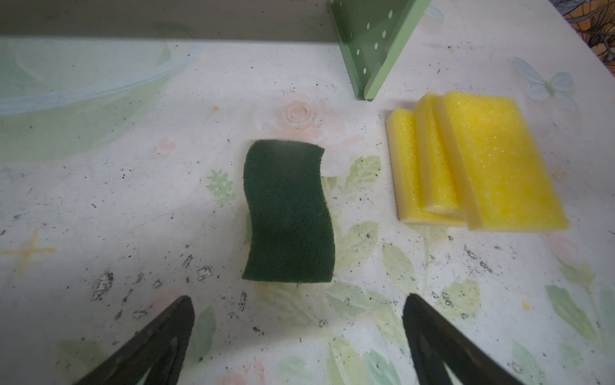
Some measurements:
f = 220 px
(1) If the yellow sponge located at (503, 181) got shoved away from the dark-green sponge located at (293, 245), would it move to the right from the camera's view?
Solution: yes
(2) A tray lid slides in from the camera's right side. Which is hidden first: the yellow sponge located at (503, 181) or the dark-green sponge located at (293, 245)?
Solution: the yellow sponge
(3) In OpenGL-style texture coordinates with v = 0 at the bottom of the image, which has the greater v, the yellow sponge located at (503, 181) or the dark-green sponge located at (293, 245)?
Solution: the yellow sponge
